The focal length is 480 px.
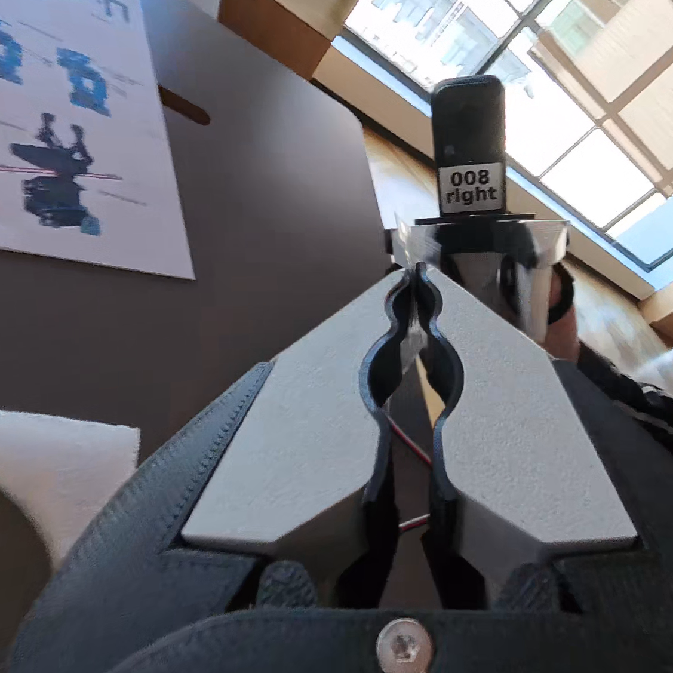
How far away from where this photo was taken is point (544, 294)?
194mm

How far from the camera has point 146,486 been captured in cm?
7.9

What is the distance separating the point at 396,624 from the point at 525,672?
0.046 ft

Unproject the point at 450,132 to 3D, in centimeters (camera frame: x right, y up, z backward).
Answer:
(7.2, 12.3, -27.6)

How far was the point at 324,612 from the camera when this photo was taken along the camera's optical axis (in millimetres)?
56

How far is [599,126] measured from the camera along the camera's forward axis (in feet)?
12.369

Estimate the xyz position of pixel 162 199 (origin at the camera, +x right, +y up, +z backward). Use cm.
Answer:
(-9.0, 7.6, -28.2)

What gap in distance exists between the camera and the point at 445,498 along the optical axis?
70 mm

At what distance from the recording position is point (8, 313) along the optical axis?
20.3 cm

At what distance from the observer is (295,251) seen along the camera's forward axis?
32.2cm

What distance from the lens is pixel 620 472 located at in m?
0.067
